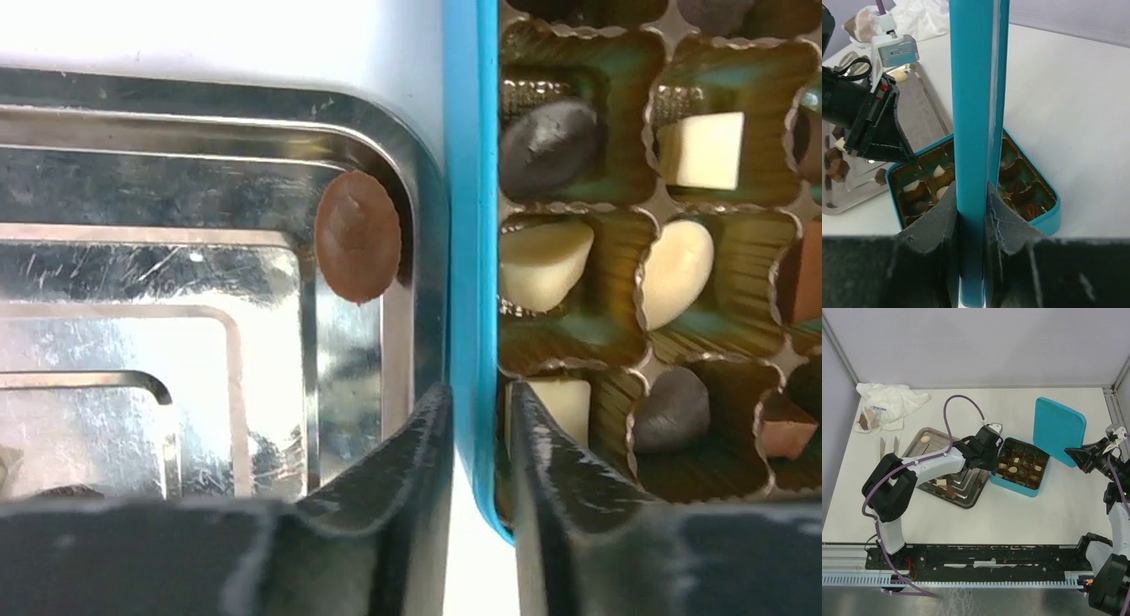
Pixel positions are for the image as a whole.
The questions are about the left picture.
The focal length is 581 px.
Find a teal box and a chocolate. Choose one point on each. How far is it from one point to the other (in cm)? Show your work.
Teal box: pixel (467, 201), depth ≈ 14.2 cm
Chocolate: pixel (702, 148), depth ≈ 16.4 cm
Gap across the image ≈ 6.9 cm
Depth gap = 16.4 - 14.2 = 2.2 cm
Straight-line distance = √(gap across the image² + depth gap²) = √(6.9² + 2.2²) = 7.2 cm
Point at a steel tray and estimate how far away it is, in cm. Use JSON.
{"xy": [112, 121], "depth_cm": 15.8}
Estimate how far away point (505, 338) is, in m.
0.17
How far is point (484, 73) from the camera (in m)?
0.12
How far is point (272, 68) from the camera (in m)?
0.17
